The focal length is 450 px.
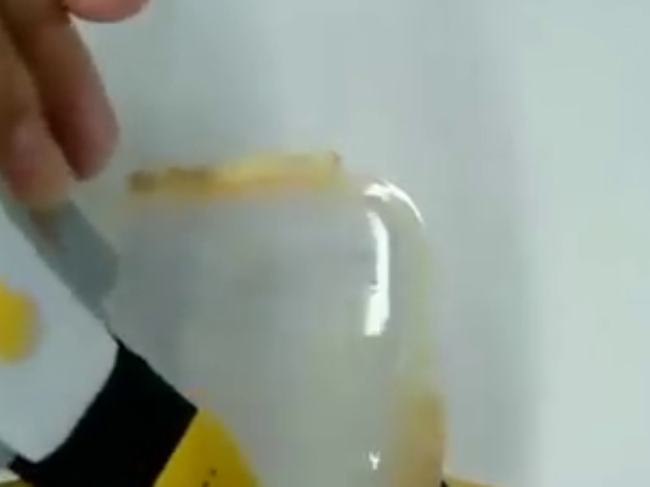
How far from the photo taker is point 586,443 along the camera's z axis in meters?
0.15

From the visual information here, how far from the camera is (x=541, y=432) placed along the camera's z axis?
15.9 centimetres

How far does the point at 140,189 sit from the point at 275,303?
0.310 feet

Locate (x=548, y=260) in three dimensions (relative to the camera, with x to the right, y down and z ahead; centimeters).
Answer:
(9.5, 0.6, 17.5)

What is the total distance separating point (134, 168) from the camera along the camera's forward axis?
0.22 m

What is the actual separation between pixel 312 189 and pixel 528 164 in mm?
99

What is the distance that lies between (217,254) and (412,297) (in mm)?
88

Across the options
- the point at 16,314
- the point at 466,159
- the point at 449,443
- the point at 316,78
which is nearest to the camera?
the point at 16,314

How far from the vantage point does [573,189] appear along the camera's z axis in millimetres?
180

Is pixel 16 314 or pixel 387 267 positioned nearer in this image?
pixel 16 314

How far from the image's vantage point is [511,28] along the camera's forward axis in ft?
0.67

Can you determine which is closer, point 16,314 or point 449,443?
point 16,314

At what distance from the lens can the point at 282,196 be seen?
202mm

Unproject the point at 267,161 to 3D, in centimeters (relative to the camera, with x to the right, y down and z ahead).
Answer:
(-2.6, -3.8, 20.7)

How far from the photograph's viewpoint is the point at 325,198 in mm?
199

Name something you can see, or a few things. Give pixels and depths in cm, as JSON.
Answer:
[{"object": "yellow latch", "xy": [234, 172], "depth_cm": 20.8}, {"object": "container", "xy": [267, 423], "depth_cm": 17.9}]

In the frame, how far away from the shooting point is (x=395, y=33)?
0.21 metres

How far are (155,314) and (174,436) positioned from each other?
147 millimetres
